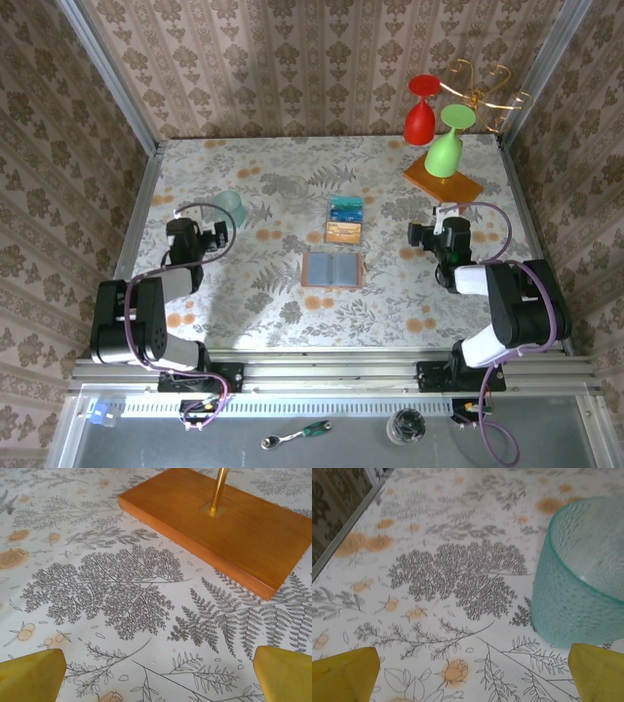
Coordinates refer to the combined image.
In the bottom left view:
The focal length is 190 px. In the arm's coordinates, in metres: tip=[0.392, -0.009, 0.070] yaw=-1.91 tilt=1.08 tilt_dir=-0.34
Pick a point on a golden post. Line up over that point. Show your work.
Golden post: at (219, 490)
Spot straight below the gripper: (160, 679)
Error right in the picture ≈ 0.070 m
Error up in the picture ≈ 0.175 m
Picture right, in the arm's axes = (cos(yaw), sin(yaw)) = (cos(-1.91), sin(-1.91)) = (-0.333, -0.943)
Picture up, in the arm's axes = (-sin(yaw), cos(yaw)) = (0.943, -0.333)
Move = error right × picture right + error up × picture up = 0.070 × (-0.333, -0.943) + 0.175 × (0.943, -0.333) = (0.142, -0.124) m
Target = tip + move = (0.392, -0.009) + (0.142, -0.124) = (0.534, -0.133) m
Length of the move = √(0.142² + (-0.124)²) = 0.189 m
Lined up before the move (within 0.02 m)? 0.189 ≥ 0.02, so no
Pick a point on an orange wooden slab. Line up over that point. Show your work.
Orange wooden slab: at (234, 522)
Spot straight below the gripper: (160, 679)
Error right in the picture ≈ 0.087 m
Error up in the picture ≈ 0.154 m
Picture right, in the arm's axes = (cos(yaw), sin(yaw)) = (cos(-1.91), sin(-1.91)) = (-0.333, -0.943)
Picture up, in the arm's axes = (-sin(yaw), cos(yaw)) = (0.943, -0.333)
Move = error right × picture right + error up × picture up = 0.087 × (-0.333, -0.943) + 0.154 × (0.943, -0.333) = (0.116, -0.133) m
Target = tip + move = (0.392, -0.009) + (0.116, -0.133) = (0.508, -0.142) m
Length of the move = √(0.116² + (-0.133)²) = 0.176 m
Lined up before the move (within 0.02 m)? 0.176 ≥ 0.02, so no
